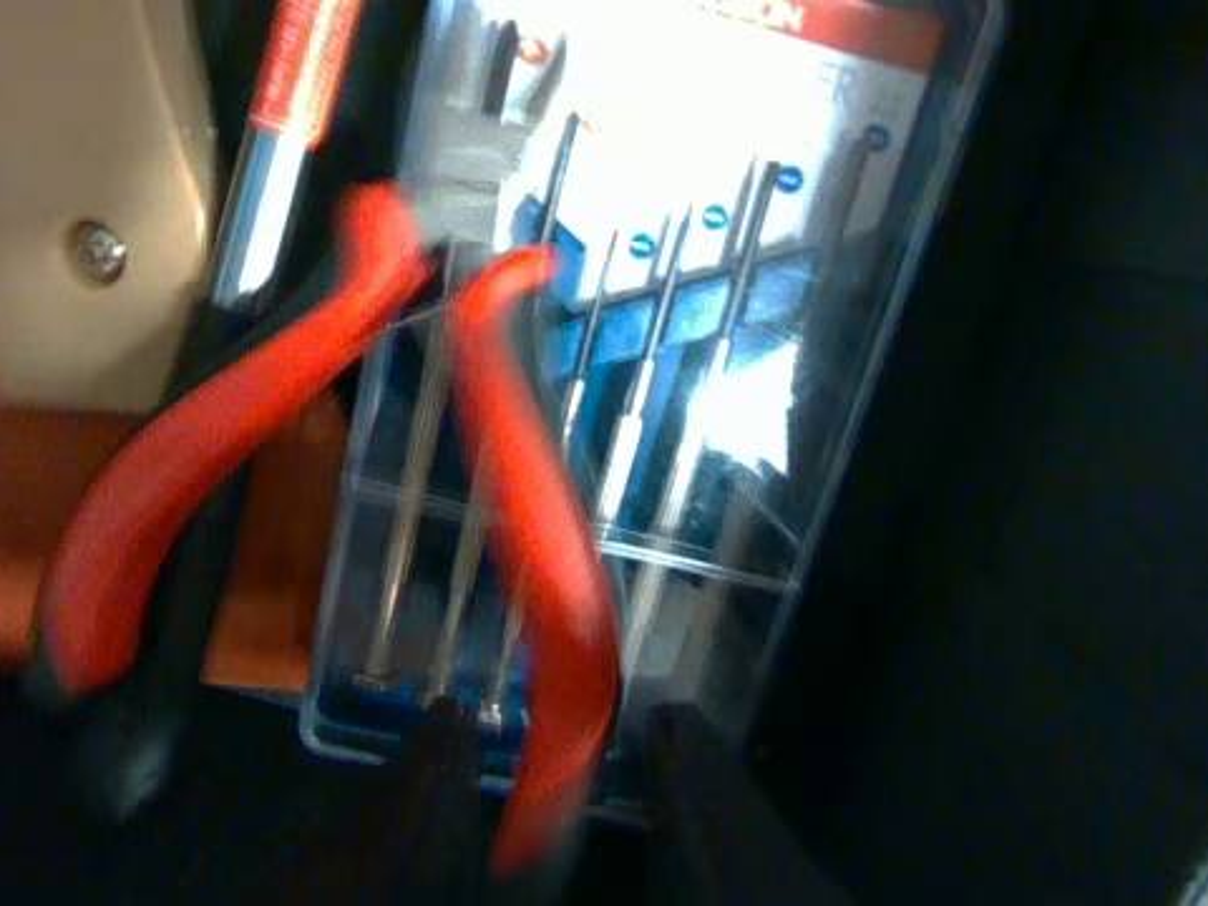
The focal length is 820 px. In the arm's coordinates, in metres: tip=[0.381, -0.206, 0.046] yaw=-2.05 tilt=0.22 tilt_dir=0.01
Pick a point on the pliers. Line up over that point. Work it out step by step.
Pliers: at (222, 419)
Spot straight below the gripper: (558, 743)
Offset right in the picture ~ -0.041 m
Offset up in the picture ~ 0.036 m
Picture right, in the arm's axes = (cos(yaw), sin(yaw)) = (cos(-2.05), sin(-2.05)) = (-0.461, -0.887)
Picture up, in the arm's axes = (-sin(yaw), cos(yaw)) = (0.887, -0.461)
Move = offset right * picture right + offset up * picture up = -0.041 * (-0.461, -0.887) + 0.036 * (0.887, -0.461) = (0.051, 0.020) m
Goal = tip + move = (0.381, -0.206) + (0.051, 0.020) = (0.432, -0.186) m
Length of the move = sqrt(0.051**2 + 0.020**2) = 0.055 m
Lined up already (within 0.02 m)? 0.055 >= 0.02, so no
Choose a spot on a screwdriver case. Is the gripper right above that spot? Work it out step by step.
Screwdriver case: at (703, 139)
Spot straight below the gripper: (558, 743)
Offset right in the picture ~ 0.015 m
Offset up in the picture ~ 0.070 m
Picture right, in the arm's axes = (cos(yaw), sin(yaw)) = (cos(-2.05), sin(-2.05)) = (-0.461, -0.887)
Picture up, in the arm's axes = (-sin(yaw), cos(yaw)) = (0.887, -0.461)
Move = offset right * picture right + offset up * picture up = 0.015 * (-0.461, -0.887) + 0.070 * (0.887, -0.461) = (0.055, -0.046) m
Goal = tip + move = (0.381, -0.206) + (0.055, -0.046) = (0.436, -0.252) m
Length of the move = sqrt(0.055**2 + (-0.046)**2) = 0.072 m
Lined up (within 0.02 m)? 0.072 >= 0.02, so no
